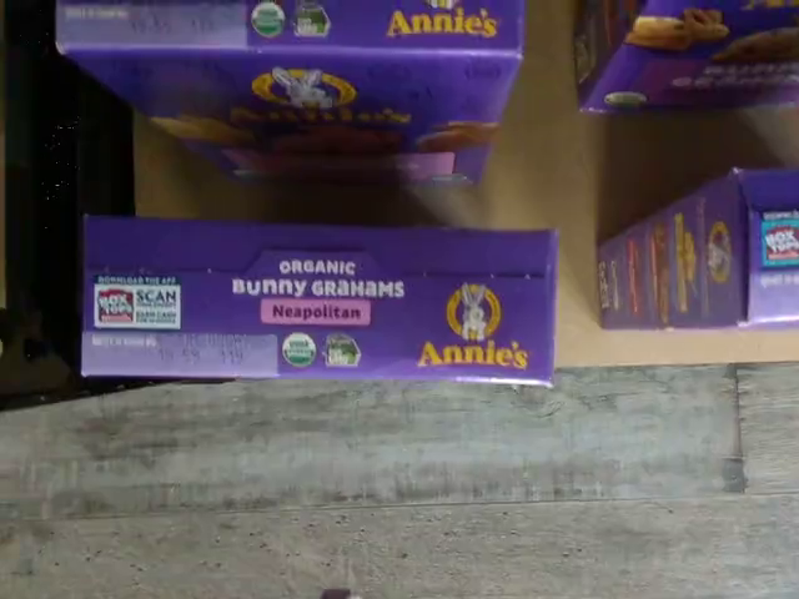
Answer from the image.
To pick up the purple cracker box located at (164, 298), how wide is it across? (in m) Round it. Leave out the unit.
0.04
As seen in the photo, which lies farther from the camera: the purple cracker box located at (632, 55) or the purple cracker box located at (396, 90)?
purple cracker box located at (632, 55)
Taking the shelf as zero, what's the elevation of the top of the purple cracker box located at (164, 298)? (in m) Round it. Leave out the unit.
0.20
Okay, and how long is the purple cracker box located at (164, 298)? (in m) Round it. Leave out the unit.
0.13
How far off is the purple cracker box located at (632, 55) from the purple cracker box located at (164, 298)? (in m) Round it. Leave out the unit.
0.23
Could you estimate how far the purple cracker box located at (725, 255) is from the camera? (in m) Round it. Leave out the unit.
0.22
